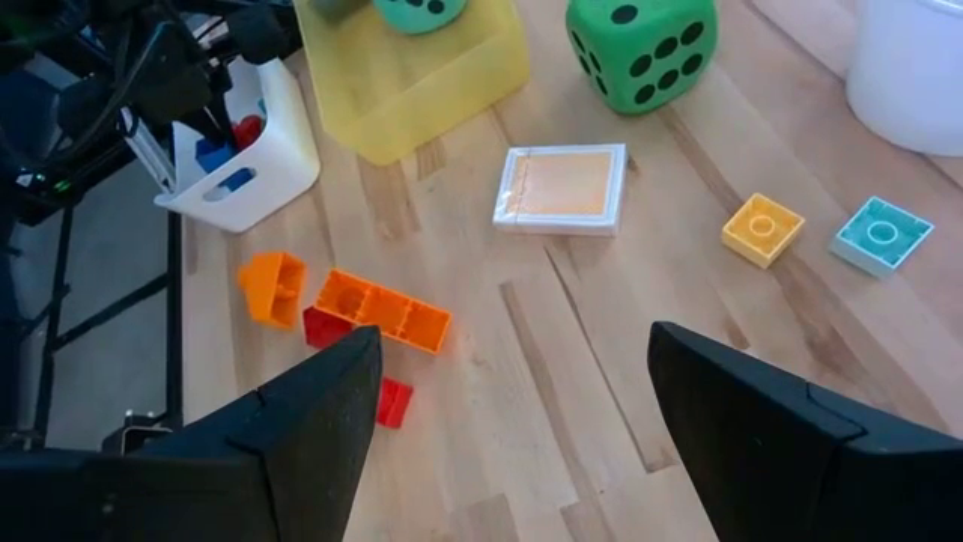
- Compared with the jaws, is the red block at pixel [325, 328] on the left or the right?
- Left.
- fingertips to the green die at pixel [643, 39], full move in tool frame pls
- Using the gripper's own axes, the move from the fingertips to the green die at pixel [643, 39] is 9.4 cm to the right, 8.3 cm up and 24.8 cm forward.
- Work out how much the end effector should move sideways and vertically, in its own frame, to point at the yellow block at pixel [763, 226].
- The in-plane displacement from the gripper axis to the yellow block at pixel [763, 226] amounts to 16.0 cm to the right and 2.4 cm down.
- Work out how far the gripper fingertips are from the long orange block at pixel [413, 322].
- The gap is 25.9 cm.
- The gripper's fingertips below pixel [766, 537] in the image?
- No.
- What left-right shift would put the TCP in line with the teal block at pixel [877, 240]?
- 21.0 cm to the right to line up with the teal block at pixel [877, 240].
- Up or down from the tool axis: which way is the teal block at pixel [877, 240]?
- In the gripper's own frame, pointing straight at the teal block at pixel [877, 240] requires the gripper to move down.
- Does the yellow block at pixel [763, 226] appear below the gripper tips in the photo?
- No.
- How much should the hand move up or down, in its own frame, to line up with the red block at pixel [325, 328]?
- For the arm to point straight at the red block at pixel [325, 328], its up/down shift in the gripper's own frame is 12.9 cm down.
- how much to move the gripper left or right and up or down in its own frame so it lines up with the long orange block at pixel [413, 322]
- To center the long orange block at pixel [413, 322] on the tool axis, the gripper moves 6.0 cm to the left and 10.9 cm down.
